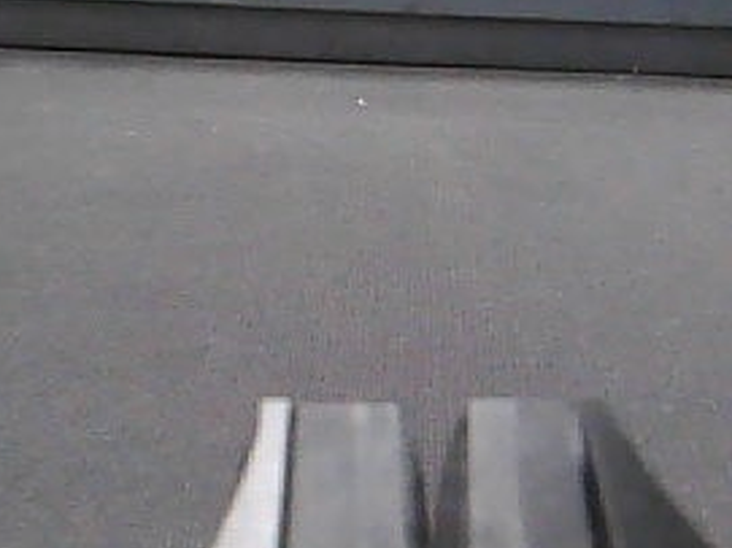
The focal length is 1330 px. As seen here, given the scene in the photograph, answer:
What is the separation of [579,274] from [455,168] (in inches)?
6.64

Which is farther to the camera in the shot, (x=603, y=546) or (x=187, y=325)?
(x=187, y=325)

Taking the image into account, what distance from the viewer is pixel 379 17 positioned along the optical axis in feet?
3.275

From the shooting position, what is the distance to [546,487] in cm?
10.2

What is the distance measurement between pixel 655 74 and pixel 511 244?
380 millimetres

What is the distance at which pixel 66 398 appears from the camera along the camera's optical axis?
1.689 feet

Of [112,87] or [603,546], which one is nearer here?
[603,546]

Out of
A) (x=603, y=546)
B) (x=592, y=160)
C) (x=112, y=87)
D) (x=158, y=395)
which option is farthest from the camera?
(x=112, y=87)

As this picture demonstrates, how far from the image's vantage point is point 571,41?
3.257ft

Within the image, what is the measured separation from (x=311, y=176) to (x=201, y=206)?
7.8 centimetres

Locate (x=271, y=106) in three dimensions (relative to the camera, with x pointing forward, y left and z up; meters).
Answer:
(0.893, 0.064, 0.112)

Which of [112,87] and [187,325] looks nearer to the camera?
[187,325]

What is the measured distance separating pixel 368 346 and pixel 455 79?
451 mm

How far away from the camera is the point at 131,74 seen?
964 millimetres

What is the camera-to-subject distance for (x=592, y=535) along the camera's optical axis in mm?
98

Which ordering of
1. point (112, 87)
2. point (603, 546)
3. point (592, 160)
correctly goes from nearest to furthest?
point (603, 546) < point (592, 160) < point (112, 87)

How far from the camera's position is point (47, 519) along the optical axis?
440mm

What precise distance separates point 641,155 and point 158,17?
0.403 metres

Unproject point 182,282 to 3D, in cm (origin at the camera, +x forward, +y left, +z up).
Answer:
(62.1, 8.4, -0.3)

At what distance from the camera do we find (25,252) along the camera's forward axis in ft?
2.121

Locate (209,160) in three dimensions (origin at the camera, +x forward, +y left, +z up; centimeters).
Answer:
(78.3, 9.2, 6.6)

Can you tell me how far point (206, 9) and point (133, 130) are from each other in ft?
0.675

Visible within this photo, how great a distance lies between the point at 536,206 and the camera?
721 mm
